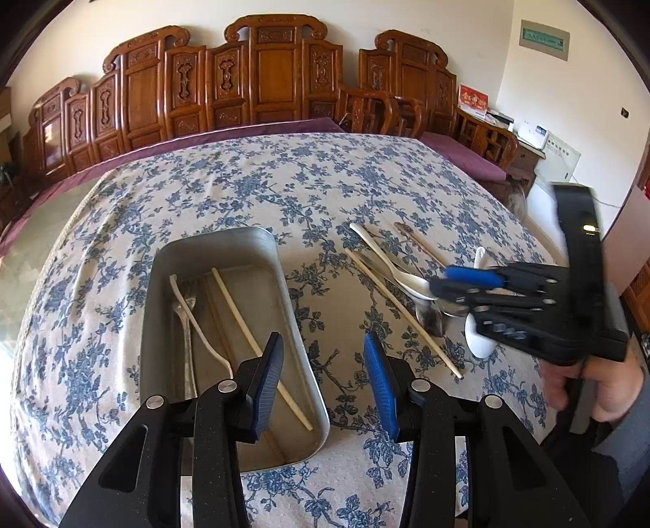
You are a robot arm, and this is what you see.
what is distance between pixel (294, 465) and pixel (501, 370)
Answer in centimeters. About 22.3 cm.
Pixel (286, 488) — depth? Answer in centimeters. Somewhere near 12.5 cm.
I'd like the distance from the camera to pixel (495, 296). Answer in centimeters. Approximately 14.3 cm.
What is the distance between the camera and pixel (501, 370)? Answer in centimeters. That's 20.0 cm.
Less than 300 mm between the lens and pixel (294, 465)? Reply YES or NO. YES
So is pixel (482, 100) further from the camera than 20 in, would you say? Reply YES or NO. YES
